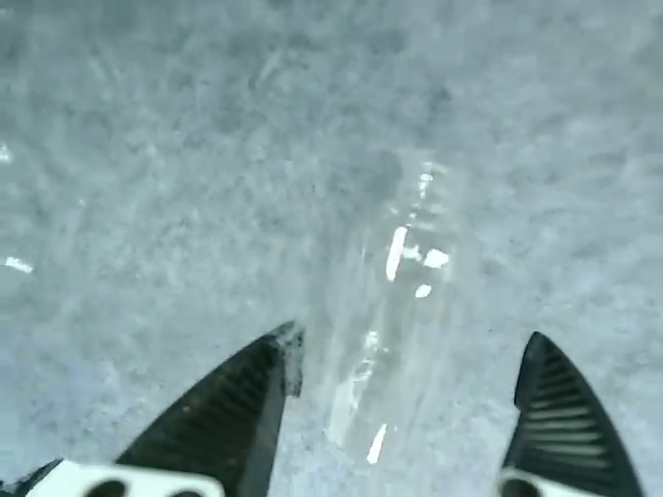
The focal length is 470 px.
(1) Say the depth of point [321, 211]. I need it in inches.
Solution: 6.6 inches
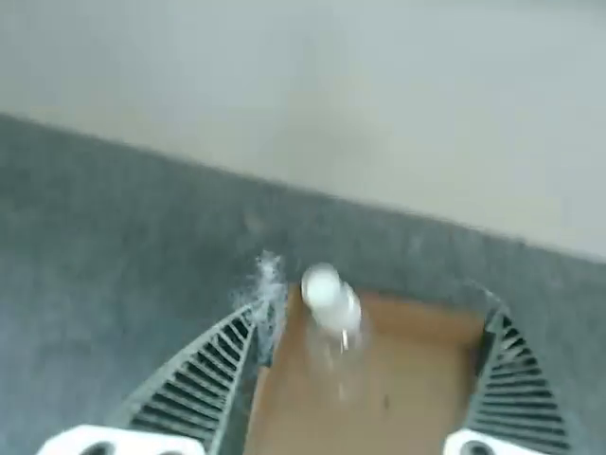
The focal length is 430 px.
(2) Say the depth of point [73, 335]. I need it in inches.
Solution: 13.3 inches
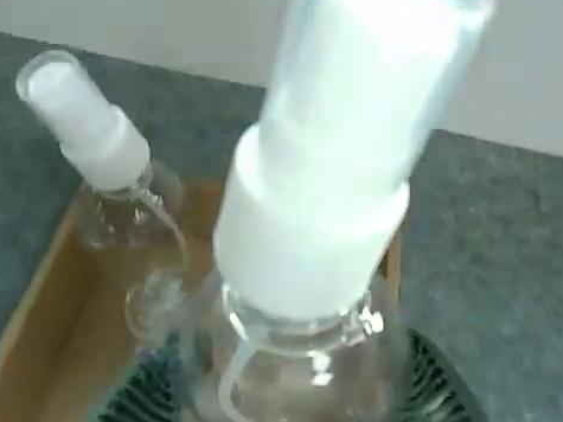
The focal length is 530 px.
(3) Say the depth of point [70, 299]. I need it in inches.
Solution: 9.9 inches
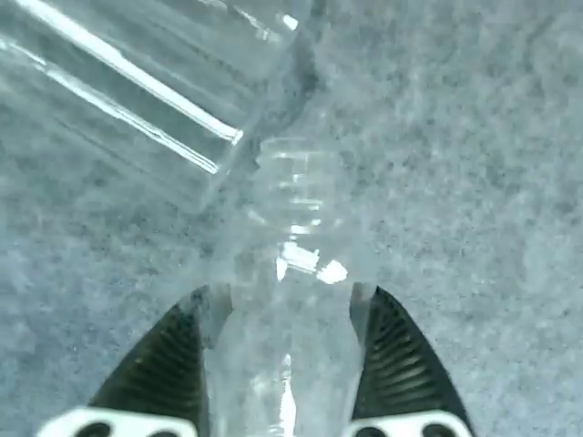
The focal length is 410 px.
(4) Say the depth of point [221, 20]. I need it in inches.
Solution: 5.3 inches
